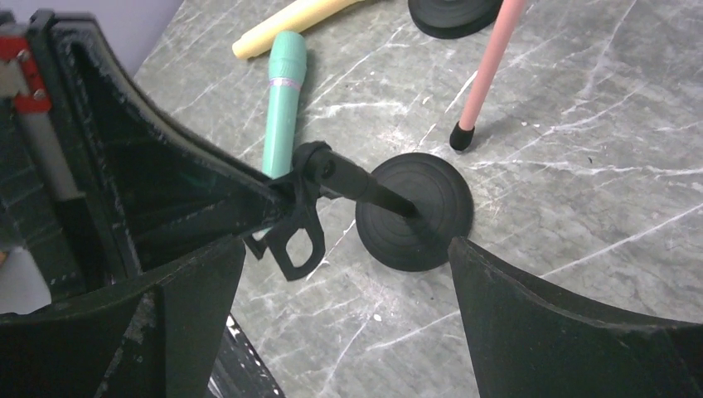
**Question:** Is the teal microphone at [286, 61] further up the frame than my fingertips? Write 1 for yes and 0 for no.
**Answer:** 1.

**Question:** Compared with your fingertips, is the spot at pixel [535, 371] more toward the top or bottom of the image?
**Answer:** The spot at pixel [535, 371] is closer to the bottom edge than the fingertips.

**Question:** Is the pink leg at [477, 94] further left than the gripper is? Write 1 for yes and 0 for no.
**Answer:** 0

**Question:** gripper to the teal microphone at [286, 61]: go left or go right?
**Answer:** Left!

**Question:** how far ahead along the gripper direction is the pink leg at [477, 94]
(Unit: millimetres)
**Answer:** Something like 170 millimetres.

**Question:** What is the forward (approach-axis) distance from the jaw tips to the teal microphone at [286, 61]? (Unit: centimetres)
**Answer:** Looks like 30.3 centimetres.

